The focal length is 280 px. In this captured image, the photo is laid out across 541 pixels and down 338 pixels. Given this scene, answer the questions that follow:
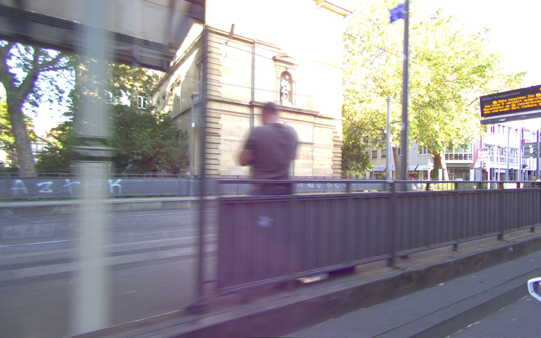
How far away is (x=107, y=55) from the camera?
176 cm

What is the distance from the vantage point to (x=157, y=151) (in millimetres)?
20555

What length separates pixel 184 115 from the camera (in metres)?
22.7

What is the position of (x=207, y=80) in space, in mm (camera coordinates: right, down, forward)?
(-479, -644, 2042)

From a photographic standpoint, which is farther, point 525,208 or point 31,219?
point 31,219

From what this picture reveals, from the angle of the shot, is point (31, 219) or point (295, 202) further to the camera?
point (31, 219)

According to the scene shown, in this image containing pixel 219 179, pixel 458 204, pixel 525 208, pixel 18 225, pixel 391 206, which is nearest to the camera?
pixel 219 179

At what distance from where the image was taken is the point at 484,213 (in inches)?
177

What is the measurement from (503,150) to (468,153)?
39.4 ft

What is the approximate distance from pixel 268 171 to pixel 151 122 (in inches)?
853

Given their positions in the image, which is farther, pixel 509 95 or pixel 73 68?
pixel 509 95

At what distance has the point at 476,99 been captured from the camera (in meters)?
8.05

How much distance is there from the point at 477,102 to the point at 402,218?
6946 millimetres

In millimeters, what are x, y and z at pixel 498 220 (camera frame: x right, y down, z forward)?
(3820, 800, 4694)

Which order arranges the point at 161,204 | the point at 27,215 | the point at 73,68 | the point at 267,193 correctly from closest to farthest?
1. the point at 73,68
2. the point at 267,193
3. the point at 27,215
4. the point at 161,204

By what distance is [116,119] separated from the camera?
20633 millimetres

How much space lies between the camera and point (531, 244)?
505cm

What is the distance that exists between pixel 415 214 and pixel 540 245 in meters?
3.84

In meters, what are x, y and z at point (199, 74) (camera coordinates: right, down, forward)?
(-0.54, -0.68, 2.04)

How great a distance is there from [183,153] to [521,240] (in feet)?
71.0

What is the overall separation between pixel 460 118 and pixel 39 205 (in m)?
37.0

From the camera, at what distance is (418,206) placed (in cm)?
350

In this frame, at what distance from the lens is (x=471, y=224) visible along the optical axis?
4193 mm
